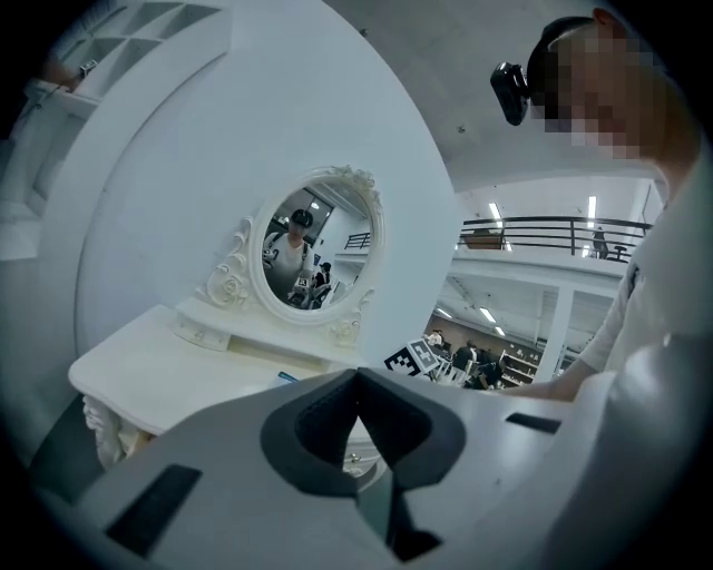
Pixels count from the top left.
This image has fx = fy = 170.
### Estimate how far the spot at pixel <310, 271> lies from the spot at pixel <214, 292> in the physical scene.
Best guess: 37.3 centimetres.

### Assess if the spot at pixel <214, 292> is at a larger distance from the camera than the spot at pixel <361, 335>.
no

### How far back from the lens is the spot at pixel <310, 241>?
About 67.4 centimetres from the camera.

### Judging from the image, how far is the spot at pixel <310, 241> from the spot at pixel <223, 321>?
44.0 centimetres or so.

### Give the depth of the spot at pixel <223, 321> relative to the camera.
44.5 centimetres, roughly.

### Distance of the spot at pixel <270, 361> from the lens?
Looks like 53.4 centimetres.

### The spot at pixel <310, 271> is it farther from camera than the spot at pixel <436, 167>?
no

